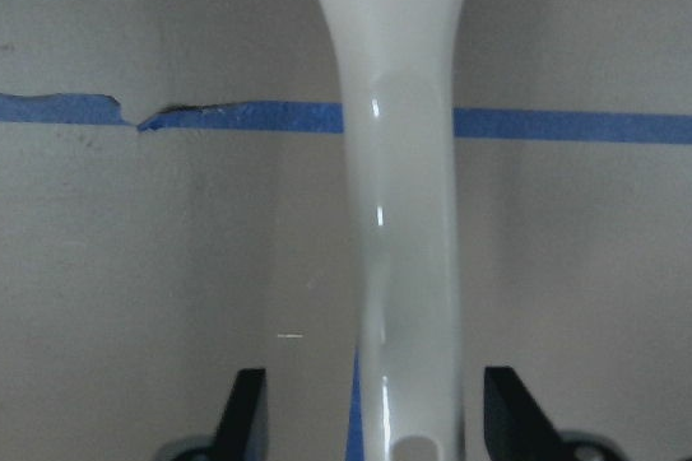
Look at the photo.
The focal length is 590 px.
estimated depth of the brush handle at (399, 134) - 11cm
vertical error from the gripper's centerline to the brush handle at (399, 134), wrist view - 7cm up
